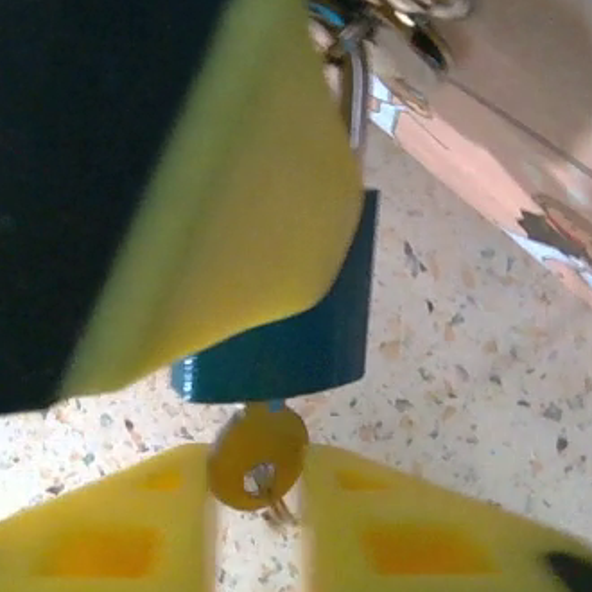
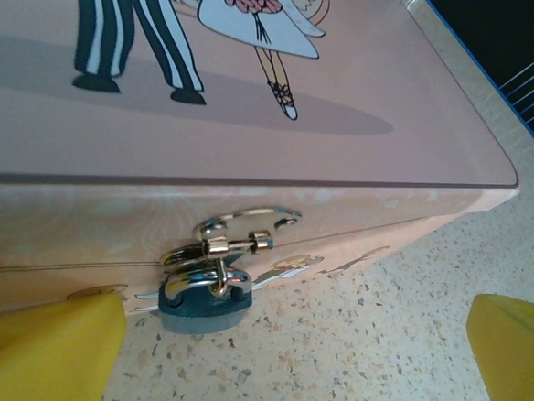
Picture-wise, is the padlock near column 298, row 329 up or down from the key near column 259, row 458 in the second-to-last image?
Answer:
up
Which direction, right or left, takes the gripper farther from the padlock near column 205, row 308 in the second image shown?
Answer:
right
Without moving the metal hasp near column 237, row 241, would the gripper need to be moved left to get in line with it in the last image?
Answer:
yes
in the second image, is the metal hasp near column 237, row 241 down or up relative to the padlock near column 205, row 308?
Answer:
up
